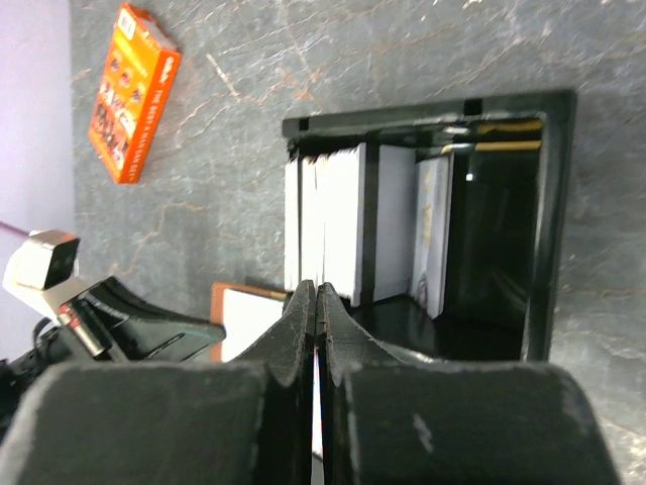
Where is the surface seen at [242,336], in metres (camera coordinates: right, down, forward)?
(-0.076, 0.090, 0.385)

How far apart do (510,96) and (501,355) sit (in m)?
0.117

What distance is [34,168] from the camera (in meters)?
0.629

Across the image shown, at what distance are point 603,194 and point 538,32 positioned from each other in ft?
0.299

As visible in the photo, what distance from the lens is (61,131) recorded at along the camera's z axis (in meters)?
0.639

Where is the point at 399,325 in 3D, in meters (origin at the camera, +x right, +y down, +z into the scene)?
(0.042, 0.044, 0.215)

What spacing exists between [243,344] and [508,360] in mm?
263

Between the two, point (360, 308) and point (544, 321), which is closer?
point (544, 321)

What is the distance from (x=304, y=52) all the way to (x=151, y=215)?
0.931ft

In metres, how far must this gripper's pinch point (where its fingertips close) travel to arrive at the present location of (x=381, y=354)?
0.070

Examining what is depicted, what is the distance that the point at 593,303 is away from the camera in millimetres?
204

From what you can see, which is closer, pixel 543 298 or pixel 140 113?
pixel 543 298

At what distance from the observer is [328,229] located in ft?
0.776

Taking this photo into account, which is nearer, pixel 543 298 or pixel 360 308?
pixel 543 298

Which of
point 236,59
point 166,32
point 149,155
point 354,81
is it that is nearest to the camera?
point 354,81

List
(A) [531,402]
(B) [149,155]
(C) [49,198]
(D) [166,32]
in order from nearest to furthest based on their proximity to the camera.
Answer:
(A) [531,402]
(D) [166,32]
(B) [149,155]
(C) [49,198]

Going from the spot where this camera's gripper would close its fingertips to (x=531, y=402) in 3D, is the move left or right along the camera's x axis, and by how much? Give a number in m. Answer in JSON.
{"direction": "right", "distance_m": 0.019}

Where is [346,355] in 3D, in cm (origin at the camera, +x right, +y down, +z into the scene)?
(0.5, 2.3, 8.1)

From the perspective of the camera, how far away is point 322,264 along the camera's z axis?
0.243 m

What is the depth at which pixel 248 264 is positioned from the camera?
0.373m

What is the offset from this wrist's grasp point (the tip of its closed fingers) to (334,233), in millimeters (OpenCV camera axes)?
(10, -24, 85)

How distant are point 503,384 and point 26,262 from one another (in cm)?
38.1

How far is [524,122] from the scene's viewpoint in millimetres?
154

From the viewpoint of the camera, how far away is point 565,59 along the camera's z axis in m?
0.200

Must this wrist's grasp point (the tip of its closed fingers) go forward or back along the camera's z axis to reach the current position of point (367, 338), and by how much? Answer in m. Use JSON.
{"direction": "back", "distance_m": 0.059}

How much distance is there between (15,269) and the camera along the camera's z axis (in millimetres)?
317

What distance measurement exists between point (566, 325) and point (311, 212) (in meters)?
0.156
